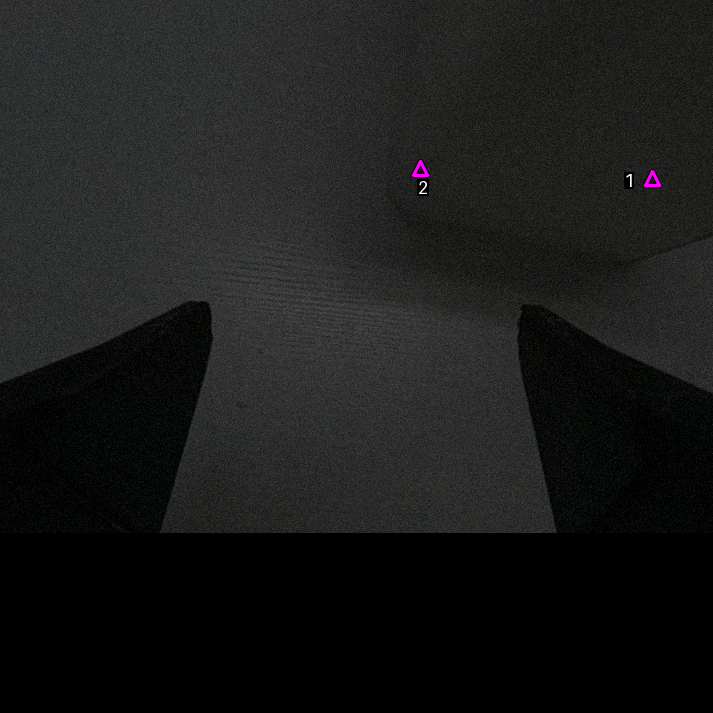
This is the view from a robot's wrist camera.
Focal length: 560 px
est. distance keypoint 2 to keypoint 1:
11.5 cm
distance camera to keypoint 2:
29.9 cm
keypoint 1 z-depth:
24.8 cm
